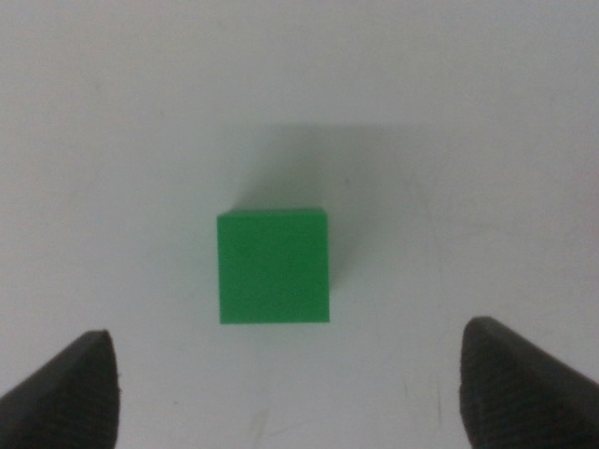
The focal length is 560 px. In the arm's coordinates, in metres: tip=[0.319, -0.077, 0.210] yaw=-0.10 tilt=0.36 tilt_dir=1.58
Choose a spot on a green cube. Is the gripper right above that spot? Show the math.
Green cube: pixel (275, 265)
Going straight down, the gripper lands at: (302, 284)
Offset right in the picture: about -0.012 m
Offset up in the picture: about 0.009 m
Picture right, in the arm's axes = (cos(yaw), sin(yaw)) = (cos(-0.10), sin(-0.10)) = (0.995, -0.100)
Picture up, in the arm's axes = (-sin(yaw), cos(yaw)) = (0.100, 0.995)
Move = offset right * picture right + offset up * picture up = -0.012 * (0.995, -0.100) + 0.009 * (0.100, 0.995) = (-0.011, 0.010) m
New position = tip + move = (0.319, -0.077) + (-0.011, 0.010) = (0.308, -0.067) m
Distance to move = sqrt((-0.011)^2 + 0.010^2) = 0.015 m
Lined up (within 0.02 m)? 0.015 < 0.02, so yes
